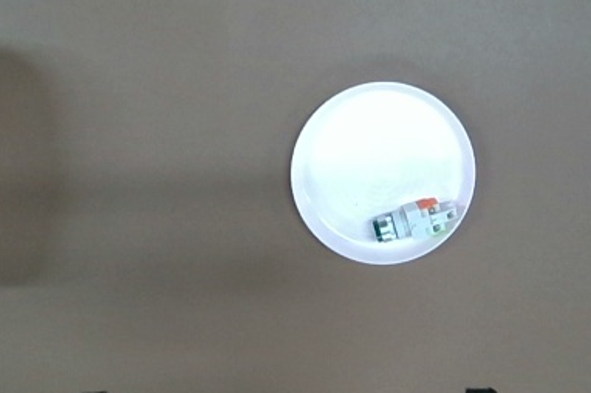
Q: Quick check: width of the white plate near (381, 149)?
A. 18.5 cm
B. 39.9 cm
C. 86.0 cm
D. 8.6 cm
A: A
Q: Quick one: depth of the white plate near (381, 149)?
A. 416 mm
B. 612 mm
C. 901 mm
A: B
